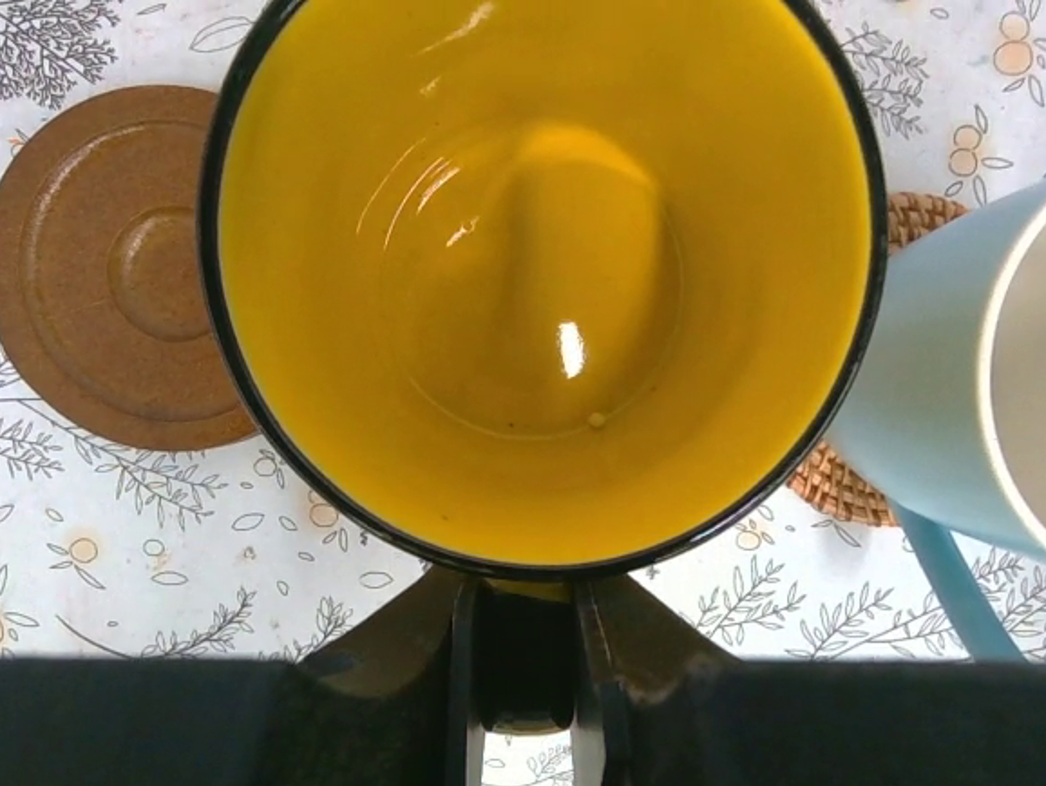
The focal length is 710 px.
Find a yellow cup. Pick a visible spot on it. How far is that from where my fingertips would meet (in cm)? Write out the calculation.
Where the fingertips would meet: at (527, 532), depth: about 14.9 cm
Yellow cup: at (543, 254), depth: about 13.4 cm
Ahead = object depth - fingertip depth = 13.4 - 14.9 = -1.5 cm
Right of the fingertips: about 0.3 cm
Down from the fingertips: about -5.5 cm
Distance = sqrt(ahead^2 + right^2 + down^2) = sqrt((-1.5)^2 + 0.3^2 + (-5.5)^2) = 5.7 cm
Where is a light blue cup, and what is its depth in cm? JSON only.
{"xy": [981, 412], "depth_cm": 12.1}
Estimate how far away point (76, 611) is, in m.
0.226
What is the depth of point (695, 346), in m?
0.127
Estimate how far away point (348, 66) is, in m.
0.095
